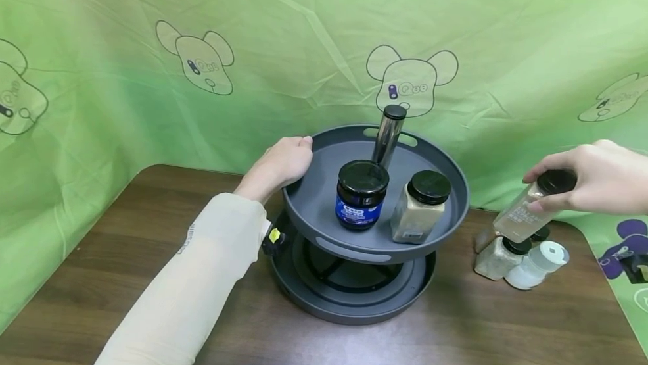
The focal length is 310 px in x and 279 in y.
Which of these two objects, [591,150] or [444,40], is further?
[444,40]

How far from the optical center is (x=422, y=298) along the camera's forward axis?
0.511 meters

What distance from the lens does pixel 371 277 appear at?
52.4 cm

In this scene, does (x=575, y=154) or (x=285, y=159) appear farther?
(x=285, y=159)

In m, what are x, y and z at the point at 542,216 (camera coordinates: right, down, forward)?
(0.247, 0.042, 0.326)

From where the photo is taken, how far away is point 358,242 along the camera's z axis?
0.369 m

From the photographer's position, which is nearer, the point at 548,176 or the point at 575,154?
the point at 575,154

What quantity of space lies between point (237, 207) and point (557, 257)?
498 mm

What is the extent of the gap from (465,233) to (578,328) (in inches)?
10.00

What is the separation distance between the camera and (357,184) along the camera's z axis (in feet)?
1.064

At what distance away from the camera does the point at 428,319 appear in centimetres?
48.8

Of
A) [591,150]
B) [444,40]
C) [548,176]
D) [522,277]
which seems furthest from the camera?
[522,277]

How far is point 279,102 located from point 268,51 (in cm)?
9.1

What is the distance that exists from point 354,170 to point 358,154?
6.03 inches

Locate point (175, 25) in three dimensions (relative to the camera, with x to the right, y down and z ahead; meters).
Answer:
(-0.206, -0.245, 0.461)

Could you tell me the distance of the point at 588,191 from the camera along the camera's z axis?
0.260m

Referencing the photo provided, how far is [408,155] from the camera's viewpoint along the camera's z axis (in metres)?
0.475

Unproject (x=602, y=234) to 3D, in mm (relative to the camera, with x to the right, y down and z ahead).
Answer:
(591, 122, 597)

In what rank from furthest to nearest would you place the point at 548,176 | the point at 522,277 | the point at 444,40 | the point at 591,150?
the point at 522,277 → the point at 444,40 → the point at 548,176 → the point at 591,150

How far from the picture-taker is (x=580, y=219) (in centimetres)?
62.8

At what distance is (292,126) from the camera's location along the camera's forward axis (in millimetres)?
546

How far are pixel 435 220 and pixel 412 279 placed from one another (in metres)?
0.253

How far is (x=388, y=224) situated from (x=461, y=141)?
212 mm
